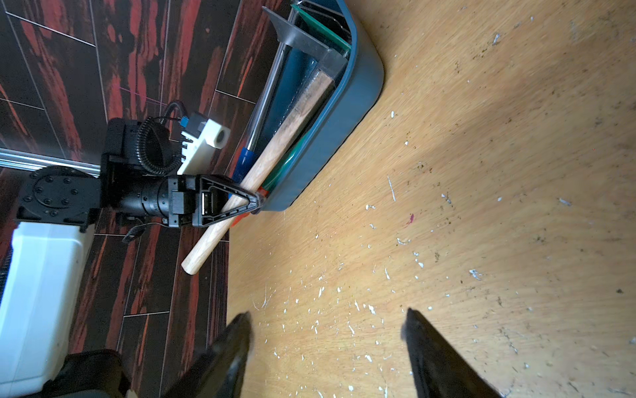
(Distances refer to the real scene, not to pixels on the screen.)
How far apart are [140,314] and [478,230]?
35.50 inches

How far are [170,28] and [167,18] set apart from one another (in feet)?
0.05

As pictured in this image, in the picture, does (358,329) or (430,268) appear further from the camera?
(358,329)

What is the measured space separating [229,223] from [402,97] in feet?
0.93

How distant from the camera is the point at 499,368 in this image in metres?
0.16

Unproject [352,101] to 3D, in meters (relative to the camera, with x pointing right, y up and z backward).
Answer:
(0.038, 0.110, -0.277)

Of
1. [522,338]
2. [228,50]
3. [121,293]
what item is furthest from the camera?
[121,293]

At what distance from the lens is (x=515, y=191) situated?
0.548ft

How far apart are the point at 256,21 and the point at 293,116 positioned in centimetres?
32.1

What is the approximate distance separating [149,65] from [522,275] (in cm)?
72.3

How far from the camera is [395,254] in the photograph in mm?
244

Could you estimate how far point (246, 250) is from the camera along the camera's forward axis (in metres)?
0.66

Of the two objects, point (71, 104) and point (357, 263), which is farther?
point (71, 104)

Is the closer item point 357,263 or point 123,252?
point 357,263

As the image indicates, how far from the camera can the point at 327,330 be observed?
31.7 centimetres

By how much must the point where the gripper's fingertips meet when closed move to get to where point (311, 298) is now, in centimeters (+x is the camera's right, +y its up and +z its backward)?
(-1.7, -10.3, -26.4)

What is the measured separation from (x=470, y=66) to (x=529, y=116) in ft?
0.24

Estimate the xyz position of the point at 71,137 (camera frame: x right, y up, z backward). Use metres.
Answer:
(-0.719, 0.158, -0.638)

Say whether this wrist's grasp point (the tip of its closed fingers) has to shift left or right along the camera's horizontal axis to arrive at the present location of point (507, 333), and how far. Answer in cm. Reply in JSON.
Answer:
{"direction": "right", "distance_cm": 13.2}

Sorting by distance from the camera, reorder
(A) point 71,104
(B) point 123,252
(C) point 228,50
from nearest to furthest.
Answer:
(C) point 228,50, (A) point 71,104, (B) point 123,252

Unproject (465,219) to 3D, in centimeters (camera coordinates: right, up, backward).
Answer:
(12.4, -1.8, -19.2)

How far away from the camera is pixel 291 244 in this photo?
43.6cm

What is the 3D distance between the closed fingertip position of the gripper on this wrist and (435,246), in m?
0.16

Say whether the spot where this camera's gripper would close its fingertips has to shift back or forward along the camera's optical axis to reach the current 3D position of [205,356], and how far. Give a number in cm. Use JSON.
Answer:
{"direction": "back", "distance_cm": 2.4}

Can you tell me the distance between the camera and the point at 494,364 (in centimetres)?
16.3

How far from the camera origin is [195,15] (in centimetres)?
44.5

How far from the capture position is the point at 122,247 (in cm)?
72.8
